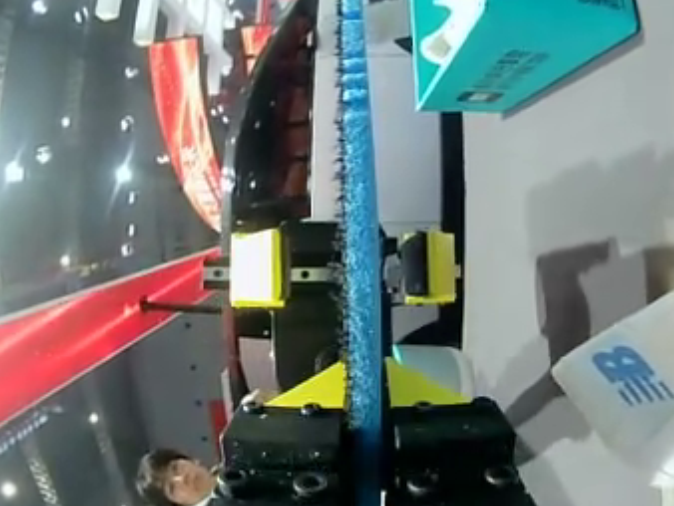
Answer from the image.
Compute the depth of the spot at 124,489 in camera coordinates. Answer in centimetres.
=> About 546.2 cm
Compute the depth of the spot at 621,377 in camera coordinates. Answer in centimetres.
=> About 9.9 cm
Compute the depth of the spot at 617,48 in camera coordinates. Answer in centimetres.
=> About 27.6 cm
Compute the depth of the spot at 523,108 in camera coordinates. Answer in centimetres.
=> About 51.6 cm
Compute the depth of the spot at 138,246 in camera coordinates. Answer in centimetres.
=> About 629.0 cm
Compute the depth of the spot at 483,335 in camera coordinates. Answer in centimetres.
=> About 75.4 cm
